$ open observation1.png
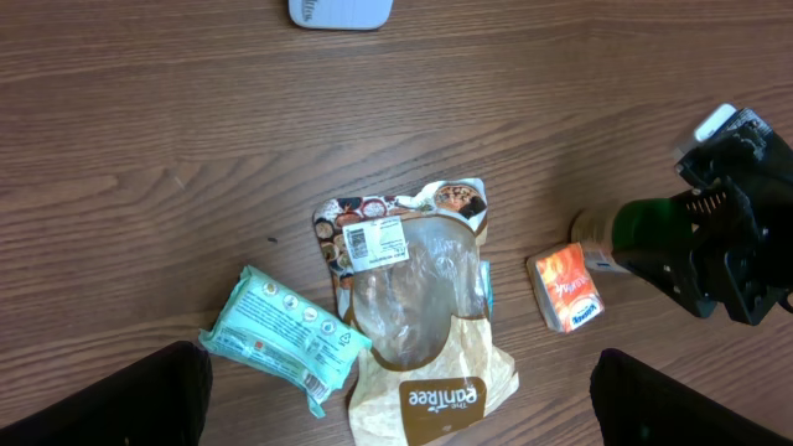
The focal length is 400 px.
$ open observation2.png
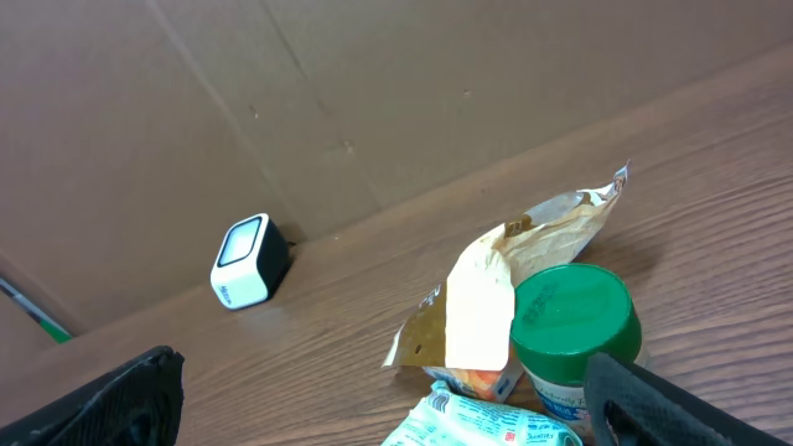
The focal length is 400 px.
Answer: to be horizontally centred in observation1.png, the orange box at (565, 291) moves left.
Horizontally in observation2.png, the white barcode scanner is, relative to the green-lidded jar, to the left.
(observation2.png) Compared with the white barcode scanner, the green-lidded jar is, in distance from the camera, closer.
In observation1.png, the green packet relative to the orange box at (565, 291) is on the left.
